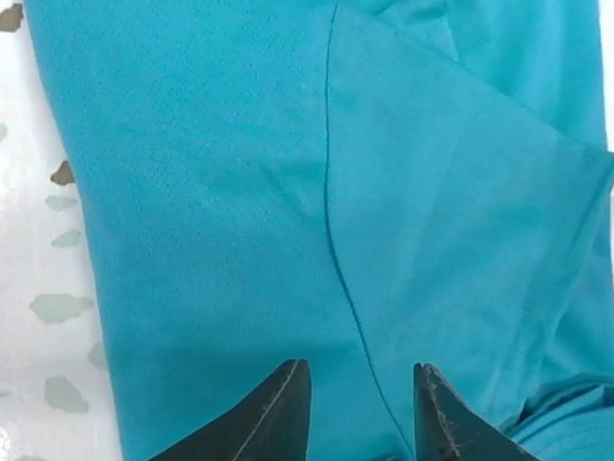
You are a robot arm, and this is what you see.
the teal cloth at (350,176) side-to-side offset	left 0.7 cm
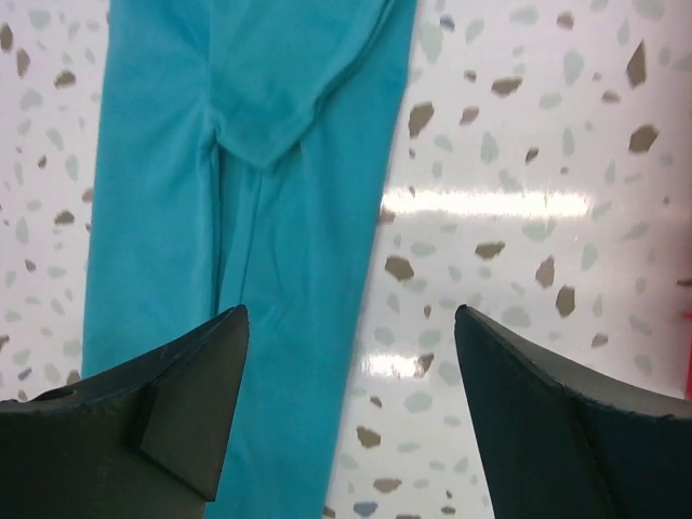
the teal cloth at (249,112) side-to-side offset	left 7.1 cm
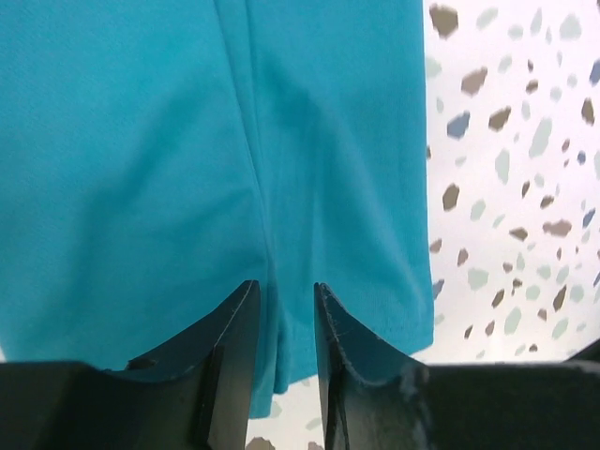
the teal cloth at (197,147) side-to-side offset	left 3.8 cm
